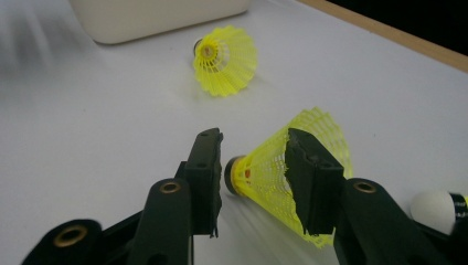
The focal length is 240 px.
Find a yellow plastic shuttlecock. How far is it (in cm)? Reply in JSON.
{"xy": [224, 62], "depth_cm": 25.1}
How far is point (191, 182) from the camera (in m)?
0.075
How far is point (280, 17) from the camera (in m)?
0.371
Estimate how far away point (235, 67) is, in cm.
24.9
